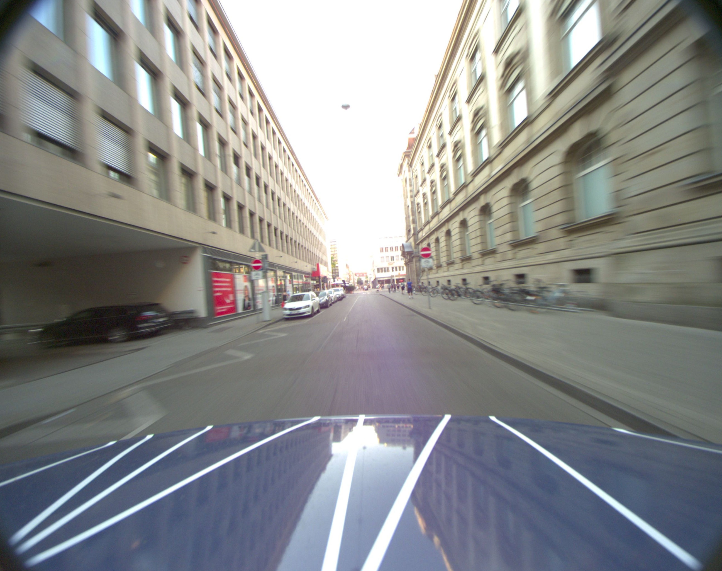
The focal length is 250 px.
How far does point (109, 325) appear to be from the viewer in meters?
9.73

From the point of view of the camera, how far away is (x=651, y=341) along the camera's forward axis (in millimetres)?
4992

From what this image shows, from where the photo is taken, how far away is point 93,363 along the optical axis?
7.69 meters

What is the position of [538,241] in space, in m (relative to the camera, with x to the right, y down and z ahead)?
(7.43, -2.00, 10.71)

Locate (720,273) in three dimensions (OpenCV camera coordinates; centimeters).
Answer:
(660, -27, 467)

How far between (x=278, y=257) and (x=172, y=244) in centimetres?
1246

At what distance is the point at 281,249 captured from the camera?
80.4ft

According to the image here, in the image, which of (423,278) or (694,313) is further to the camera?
(423,278)

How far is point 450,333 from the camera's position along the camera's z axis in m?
7.72

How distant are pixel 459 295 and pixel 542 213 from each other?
701cm

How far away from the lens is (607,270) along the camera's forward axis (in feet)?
24.6

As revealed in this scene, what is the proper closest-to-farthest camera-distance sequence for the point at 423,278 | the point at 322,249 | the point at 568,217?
1. the point at 568,217
2. the point at 423,278
3. the point at 322,249

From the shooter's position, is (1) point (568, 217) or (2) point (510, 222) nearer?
(1) point (568, 217)

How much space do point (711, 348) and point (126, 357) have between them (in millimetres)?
14339

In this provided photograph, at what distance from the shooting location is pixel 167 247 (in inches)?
449

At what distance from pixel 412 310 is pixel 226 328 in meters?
9.76

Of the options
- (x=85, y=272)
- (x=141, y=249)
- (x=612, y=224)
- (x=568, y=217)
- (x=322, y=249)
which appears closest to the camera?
(x=612, y=224)

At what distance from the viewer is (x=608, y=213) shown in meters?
8.14

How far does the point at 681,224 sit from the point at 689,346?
8.80 ft

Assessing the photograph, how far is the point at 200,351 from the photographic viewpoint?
28.0 ft

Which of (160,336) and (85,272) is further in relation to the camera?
(85,272)

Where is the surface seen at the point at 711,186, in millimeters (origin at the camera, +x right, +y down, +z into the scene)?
(6585, -1915, 4780)

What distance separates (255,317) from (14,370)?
398 inches
